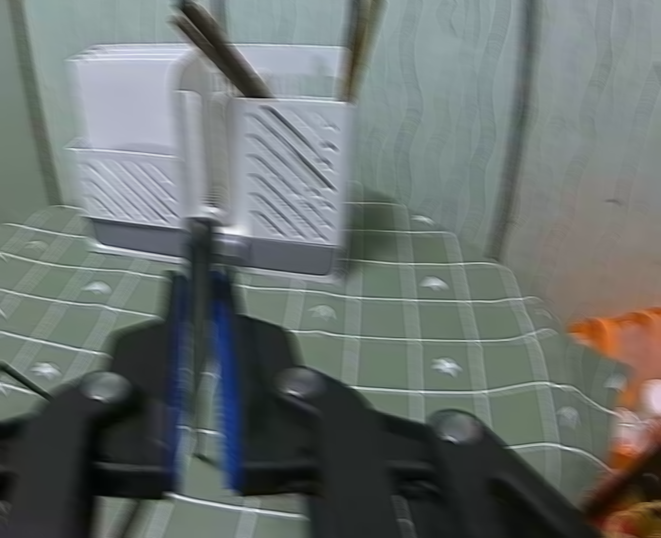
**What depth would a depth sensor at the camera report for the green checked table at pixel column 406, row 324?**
Roughly 40.8 centimetres.

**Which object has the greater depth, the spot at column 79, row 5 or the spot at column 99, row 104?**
The spot at column 79, row 5.

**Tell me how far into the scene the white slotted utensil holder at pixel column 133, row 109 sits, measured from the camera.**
Roughly 37.9 centimetres.

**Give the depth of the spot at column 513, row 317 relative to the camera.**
Roughly 41.4 centimetres.

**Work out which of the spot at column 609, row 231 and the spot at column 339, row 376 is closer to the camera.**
The spot at column 339, row 376.

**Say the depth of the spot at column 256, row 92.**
Roughly 34.6 centimetres.

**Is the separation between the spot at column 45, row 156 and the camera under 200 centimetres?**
Yes.

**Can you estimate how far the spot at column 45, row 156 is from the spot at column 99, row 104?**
Roughly 71.0 centimetres.

